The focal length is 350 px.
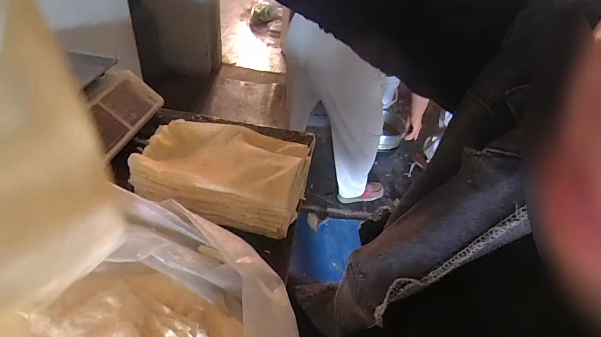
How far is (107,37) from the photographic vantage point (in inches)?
52.44

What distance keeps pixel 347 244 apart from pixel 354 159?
1.240 ft

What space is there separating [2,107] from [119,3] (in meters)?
1.168

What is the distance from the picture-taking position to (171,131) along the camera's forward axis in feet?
2.208

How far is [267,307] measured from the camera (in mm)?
403

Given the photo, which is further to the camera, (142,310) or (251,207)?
(251,207)

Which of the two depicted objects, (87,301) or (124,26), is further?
(124,26)

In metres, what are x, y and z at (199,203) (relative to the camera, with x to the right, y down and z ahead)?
(-0.163, 0.057, 0.567)

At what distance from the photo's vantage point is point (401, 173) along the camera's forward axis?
2.043m

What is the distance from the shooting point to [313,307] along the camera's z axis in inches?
20.90

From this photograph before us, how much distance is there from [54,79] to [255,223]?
1.122ft

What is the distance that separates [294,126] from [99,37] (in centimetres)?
97.4

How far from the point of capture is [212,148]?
655 mm

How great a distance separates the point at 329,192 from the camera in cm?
175.1

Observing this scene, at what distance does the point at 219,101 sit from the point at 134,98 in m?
1.720

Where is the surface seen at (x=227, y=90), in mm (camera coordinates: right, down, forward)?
(-497, -531, 2408)

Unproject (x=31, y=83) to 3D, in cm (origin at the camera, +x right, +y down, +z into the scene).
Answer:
(-21.1, -6.7, 27.7)

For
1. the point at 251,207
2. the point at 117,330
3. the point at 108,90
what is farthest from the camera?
the point at 108,90

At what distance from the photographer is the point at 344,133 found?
4.884 feet

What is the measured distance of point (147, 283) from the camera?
0.436m

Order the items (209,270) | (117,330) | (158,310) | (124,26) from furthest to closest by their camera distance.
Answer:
1. (124,26)
2. (209,270)
3. (158,310)
4. (117,330)

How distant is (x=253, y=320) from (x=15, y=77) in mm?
312

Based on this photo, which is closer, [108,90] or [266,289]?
[266,289]
